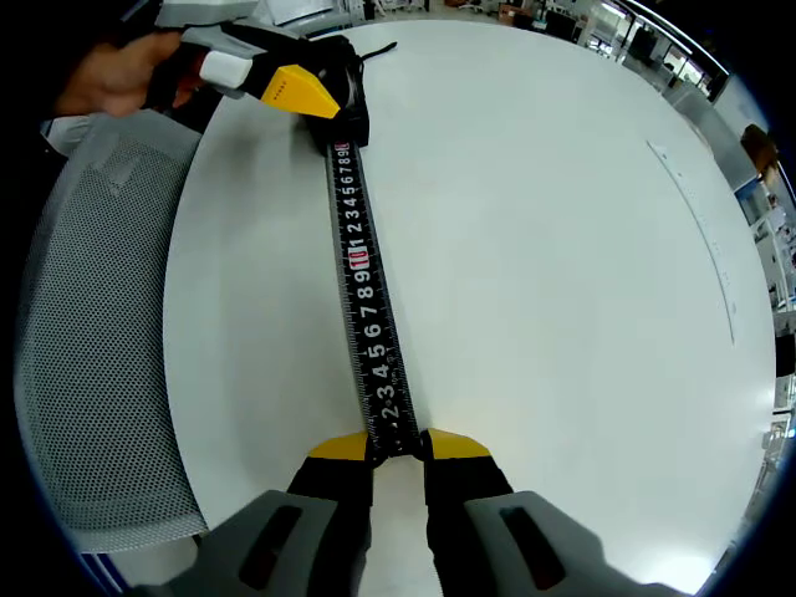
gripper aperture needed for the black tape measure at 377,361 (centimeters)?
Approx. 2.3 cm
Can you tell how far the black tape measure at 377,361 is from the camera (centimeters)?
Approx. 11.9 cm
